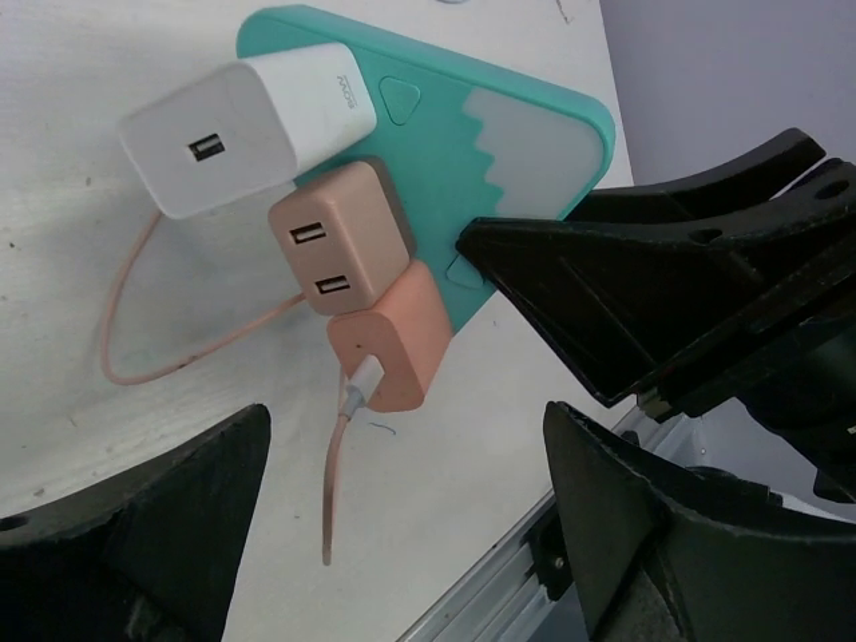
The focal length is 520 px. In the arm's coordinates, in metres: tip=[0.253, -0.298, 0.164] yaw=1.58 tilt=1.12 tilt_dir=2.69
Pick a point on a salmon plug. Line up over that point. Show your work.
Salmon plug: at (395, 351)
Where the gripper would land: (357, 407)
Error right in the image: about 0.010 m
Error up in the image: about 0.019 m
Image right, in the arm's axes = (cos(yaw), sin(yaw)) = (cos(1.58), sin(1.58)) = (-0.009, 1.000)
Image up, in the arm's axes = (-sin(yaw), cos(yaw)) = (-1.000, -0.009)
Move = error right * image right + error up * image up = 0.010 * (-0.009, 1.000) + 0.019 * (-1.000, -0.009) = (-0.019, 0.010) m
New position = tip + move = (0.253, -0.298) + (-0.019, 0.010) = (0.234, -0.288) m
Distance to move = sqrt((-0.019)^2 + 0.010^2) = 0.021 m
Already lined up (within 0.02 m)? 0.021 >= 0.02, so no
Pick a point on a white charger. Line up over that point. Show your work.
White charger: at (248, 127)
Where the gripper would land: (357, 407)
Error right in the image: about -0.045 m
Error up in the image: about 0.072 m
Image right, in the arm's axes = (cos(yaw), sin(yaw)) = (cos(1.58), sin(1.58)) = (-0.009, 1.000)
Image up, in the arm's axes = (-sin(yaw), cos(yaw)) = (-1.000, -0.009)
Move = error right * image right + error up * image up = -0.045 * (-0.009, 1.000) + 0.072 * (-1.000, -0.009) = (-0.072, -0.046) m
New position = tip + move = (0.253, -0.298) + (-0.072, -0.046) = (0.181, -0.344) m
Distance to move = sqrt((-0.072)^2 + (-0.046)^2) = 0.085 m
Already lined up (within 0.02 m)? 0.085 >= 0.02, so no
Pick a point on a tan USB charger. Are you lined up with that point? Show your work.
Tan USB charger: at (341, 254)
Where the gripper would land: (357, 407)
Error right in the image: about -0.014 m
Error up in the image: about 0.046 m
Image right, in the arm's axes = (cos(yaw), sin(yaw)) = (cos(1.58), sin(1.58)) = (-0.009, 1.000)
Image up, in the arm's axes = (-sin(yaw), cos(yaw)) = (-1.000, -0.009)
Move = error right * image right + error up * image up = -0.014 * (-0.009, 1.000) + 0.046 * (-1.000, -0.009) = (-0.046, -0.014) m
New position = tip + move = (0.253, -0.298) + (-0.046, -0.014) = (0.207, -0.312) m
Distance to move = sqrt((-0.046)^2 + (-0.014)^2) = 0.048 m
Lined up (within 0.02 m)? 0.048 >= 0.02, so no
